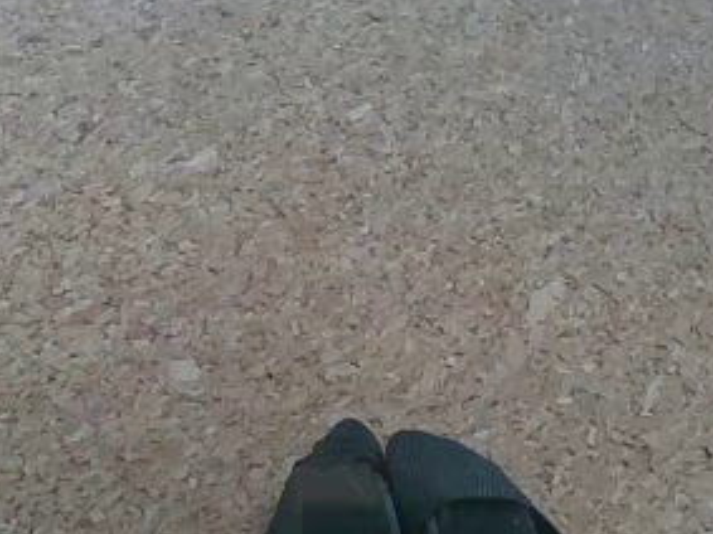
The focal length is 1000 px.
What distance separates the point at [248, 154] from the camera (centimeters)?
The point at [248, 154] sits about 13.9 centimetres away.

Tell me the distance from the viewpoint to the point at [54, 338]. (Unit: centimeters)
About 11.3 centimetres.

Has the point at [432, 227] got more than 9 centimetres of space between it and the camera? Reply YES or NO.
YES.

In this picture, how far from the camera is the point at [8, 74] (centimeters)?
The point at [8, 74] sits about 14.4 centimetres away.

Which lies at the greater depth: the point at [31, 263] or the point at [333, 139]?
The farther one is the point at [333, 139].

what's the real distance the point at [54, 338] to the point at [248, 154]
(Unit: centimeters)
Somewhere around 4.0 centimetres.

